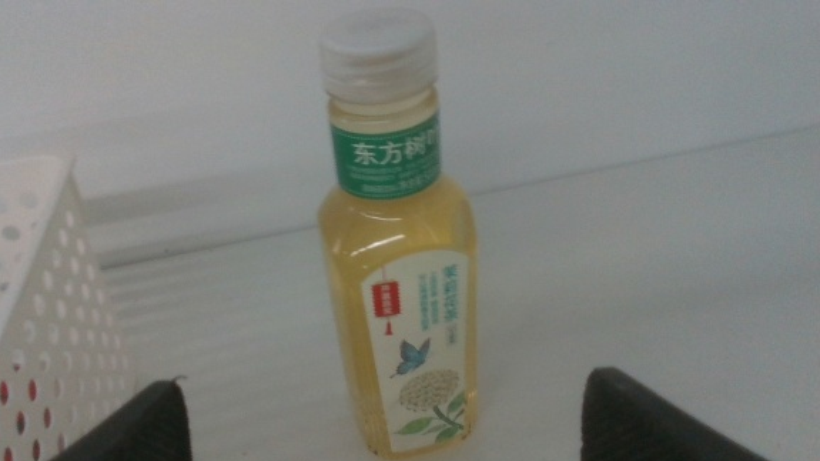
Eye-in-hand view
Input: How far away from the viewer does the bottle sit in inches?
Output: ~9.4 inches
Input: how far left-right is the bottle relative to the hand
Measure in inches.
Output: 0.3 inches right
